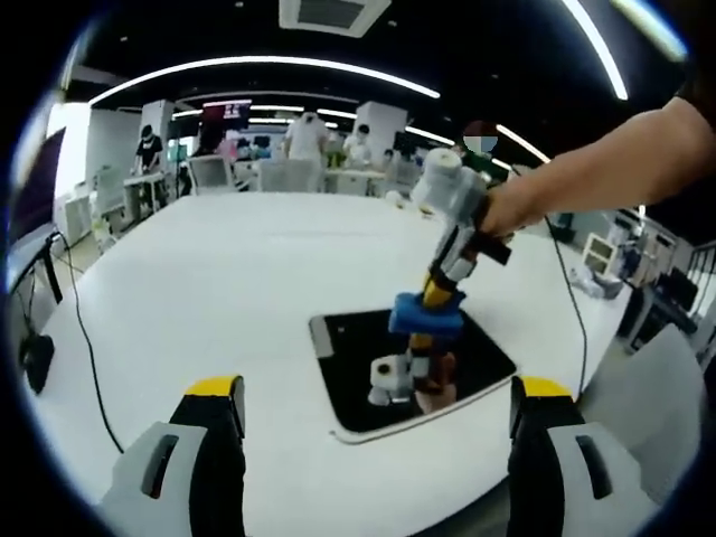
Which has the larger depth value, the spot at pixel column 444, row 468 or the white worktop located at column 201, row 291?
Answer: The white worktop located at column 201, row 291.
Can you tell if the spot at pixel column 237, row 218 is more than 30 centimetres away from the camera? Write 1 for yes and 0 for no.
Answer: 1
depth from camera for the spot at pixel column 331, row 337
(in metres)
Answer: 0.264 metres.
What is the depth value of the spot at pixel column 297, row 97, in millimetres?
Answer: 3975 millimetres.
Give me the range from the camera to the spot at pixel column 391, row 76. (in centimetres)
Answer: 313.4 centimetres.
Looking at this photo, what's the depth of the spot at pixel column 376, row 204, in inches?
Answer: 43.6 inches.
